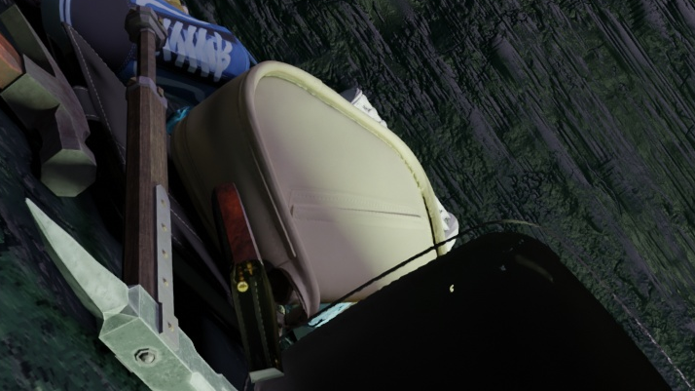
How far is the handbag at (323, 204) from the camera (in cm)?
67.0
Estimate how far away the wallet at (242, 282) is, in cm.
49.5
